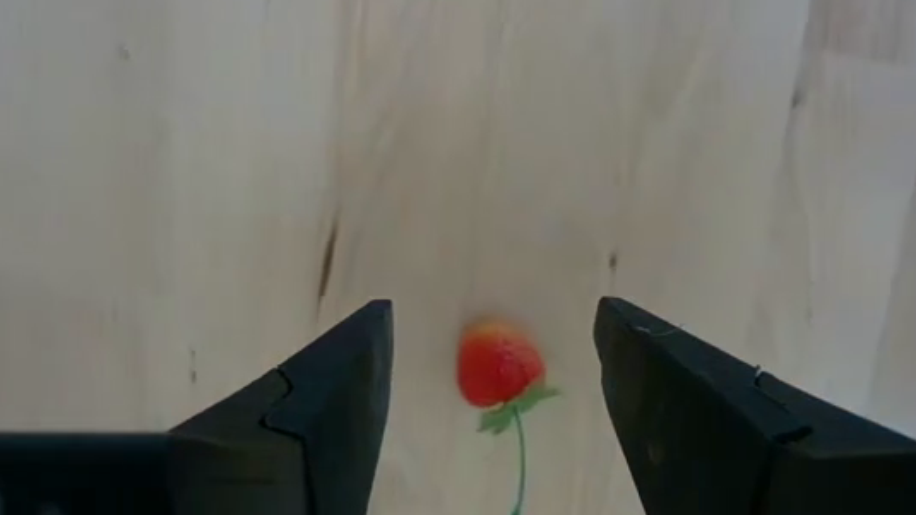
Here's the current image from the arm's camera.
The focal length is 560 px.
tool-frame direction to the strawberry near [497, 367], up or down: down
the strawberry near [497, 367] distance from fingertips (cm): 5.9
